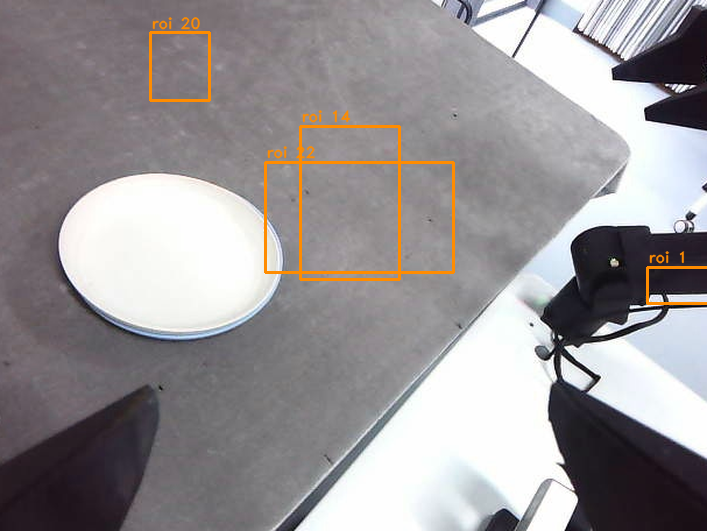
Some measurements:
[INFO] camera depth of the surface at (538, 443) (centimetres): 53.0
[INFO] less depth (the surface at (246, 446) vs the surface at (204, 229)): surface at (246, 446)
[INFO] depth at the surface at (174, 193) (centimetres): 57.8
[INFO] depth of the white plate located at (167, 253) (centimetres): 53.7
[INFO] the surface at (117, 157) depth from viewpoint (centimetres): 60.9
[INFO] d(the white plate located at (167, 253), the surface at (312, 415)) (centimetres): 21.9
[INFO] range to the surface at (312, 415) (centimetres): 48.4
